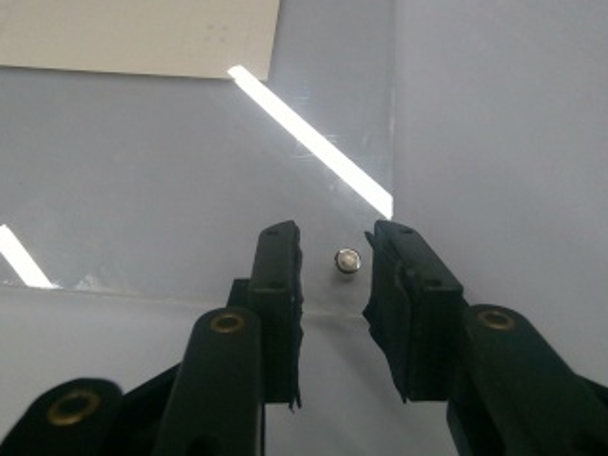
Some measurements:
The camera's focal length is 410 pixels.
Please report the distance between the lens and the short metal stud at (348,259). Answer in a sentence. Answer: That's 13.4 cm.
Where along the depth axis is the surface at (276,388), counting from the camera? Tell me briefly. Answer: Approximately 7.4 cm.
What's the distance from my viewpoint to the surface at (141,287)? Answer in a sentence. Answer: That's 13.5 cm.
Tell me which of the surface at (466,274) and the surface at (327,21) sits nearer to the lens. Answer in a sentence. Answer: I'd say the surface at (466,274).
